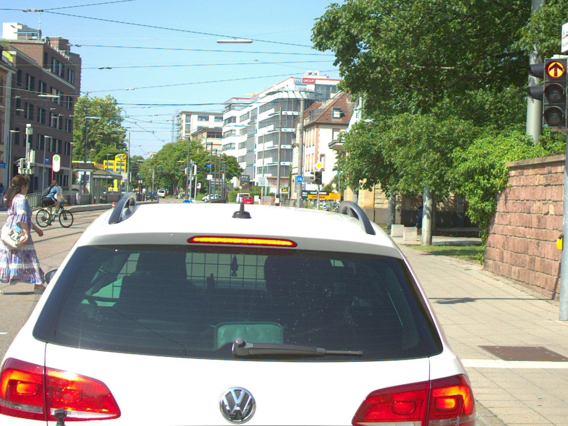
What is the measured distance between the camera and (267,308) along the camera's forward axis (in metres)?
3.74

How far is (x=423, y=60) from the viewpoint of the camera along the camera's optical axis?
25.6 m

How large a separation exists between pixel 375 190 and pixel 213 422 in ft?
183

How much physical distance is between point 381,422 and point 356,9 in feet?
74.9

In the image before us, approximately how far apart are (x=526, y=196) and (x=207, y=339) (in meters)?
17.3

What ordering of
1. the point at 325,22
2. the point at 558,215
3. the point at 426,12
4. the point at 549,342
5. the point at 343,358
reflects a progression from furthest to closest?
1. the point at 325,22
2. the point at 426,12
3. the point at 558,215
4. the point at 549,342
5. the point at 343,358

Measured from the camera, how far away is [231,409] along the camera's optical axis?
355 centimetres

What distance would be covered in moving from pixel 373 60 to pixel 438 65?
126 inches

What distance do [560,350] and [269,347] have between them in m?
8.61

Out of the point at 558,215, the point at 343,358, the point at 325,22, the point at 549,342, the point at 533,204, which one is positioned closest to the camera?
the point at 343,358

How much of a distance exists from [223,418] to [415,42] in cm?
2398

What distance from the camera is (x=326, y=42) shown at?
27.9 meters

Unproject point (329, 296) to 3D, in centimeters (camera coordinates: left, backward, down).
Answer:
(-15, -392, 27)

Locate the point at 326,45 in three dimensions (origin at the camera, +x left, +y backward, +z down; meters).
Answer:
(-0.98, -27.86, -3.80)

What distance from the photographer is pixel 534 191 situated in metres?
20.1

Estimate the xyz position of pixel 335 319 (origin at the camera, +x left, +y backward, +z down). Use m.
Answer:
(-0.15, -3.68, 0.32)

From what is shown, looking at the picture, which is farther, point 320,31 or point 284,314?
point 320,31

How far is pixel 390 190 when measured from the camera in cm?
5902

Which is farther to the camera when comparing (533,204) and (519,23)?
(519,23)

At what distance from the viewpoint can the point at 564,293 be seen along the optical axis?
58.3 ft

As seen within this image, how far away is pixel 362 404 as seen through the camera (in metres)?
3.71

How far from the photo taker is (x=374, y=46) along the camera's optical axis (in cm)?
2867

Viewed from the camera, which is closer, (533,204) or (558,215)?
(558,215)
